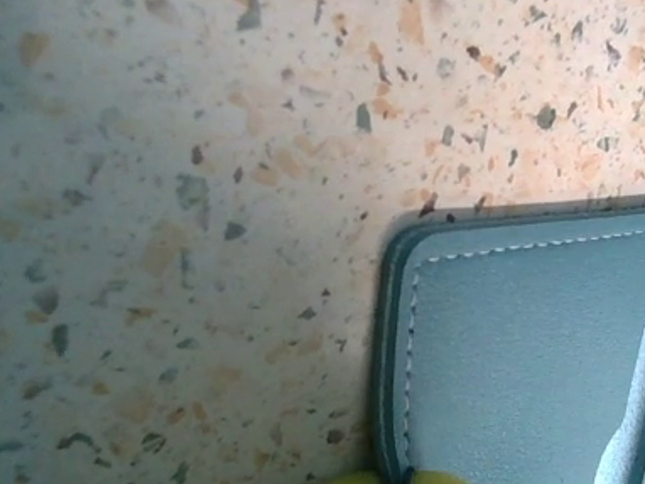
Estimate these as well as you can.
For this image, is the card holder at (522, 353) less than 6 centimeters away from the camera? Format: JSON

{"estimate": false}

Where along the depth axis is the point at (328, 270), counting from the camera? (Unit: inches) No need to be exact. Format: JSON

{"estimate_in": 3}

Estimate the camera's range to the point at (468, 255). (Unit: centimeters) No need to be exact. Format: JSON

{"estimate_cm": 9}

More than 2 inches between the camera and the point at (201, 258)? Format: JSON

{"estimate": true}

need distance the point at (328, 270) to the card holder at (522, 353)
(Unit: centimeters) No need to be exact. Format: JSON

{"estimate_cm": 4}

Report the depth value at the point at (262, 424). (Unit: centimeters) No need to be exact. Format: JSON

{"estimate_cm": 8}

